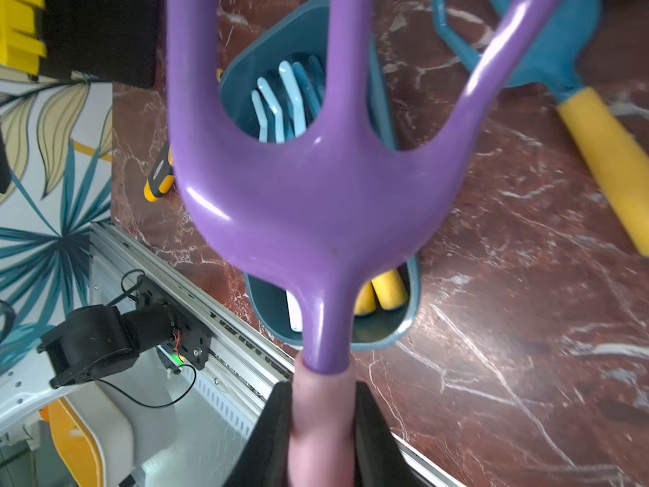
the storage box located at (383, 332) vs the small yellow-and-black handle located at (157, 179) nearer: the storage box
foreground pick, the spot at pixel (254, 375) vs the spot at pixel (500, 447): the spot at pixel (500, 447)
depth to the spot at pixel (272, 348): 37.3 centimeters
